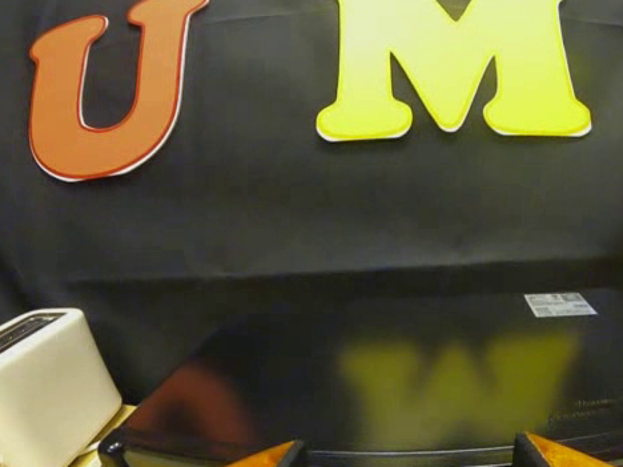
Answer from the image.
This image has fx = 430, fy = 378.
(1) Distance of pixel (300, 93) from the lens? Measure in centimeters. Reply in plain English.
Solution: Approximately 46.2 centimetres.
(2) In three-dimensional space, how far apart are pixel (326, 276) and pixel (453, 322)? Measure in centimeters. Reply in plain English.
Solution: Best guess: 23.3 centimetres.
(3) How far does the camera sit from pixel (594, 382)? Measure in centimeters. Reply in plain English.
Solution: Depth: 14.8 centimetres.
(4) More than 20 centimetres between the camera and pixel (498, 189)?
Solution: yes
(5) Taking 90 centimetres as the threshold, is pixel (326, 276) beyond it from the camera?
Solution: no
